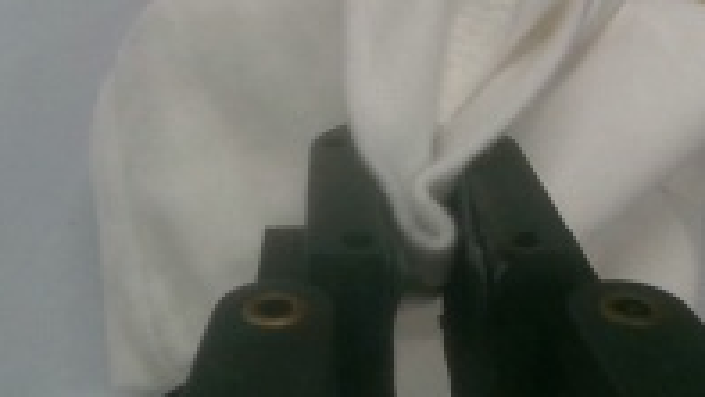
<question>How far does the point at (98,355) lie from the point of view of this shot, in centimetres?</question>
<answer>16.7 cm</answer>
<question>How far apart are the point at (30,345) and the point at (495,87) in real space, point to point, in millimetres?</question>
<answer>114 mm</answer>
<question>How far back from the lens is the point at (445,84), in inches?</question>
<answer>4.1 in</answer>
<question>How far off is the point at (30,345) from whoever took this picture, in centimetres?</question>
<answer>16.4 cm</answer>
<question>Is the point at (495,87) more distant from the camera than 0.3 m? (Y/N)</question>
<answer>N</answer>
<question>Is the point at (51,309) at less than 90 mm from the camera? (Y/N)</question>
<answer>N</answer>
